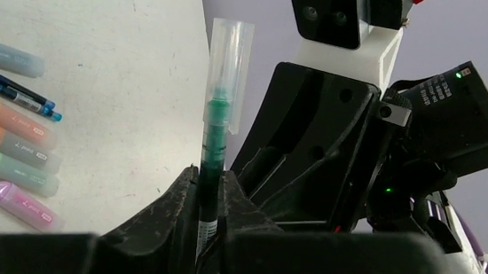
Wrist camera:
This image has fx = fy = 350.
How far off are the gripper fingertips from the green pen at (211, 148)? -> 0.8 in
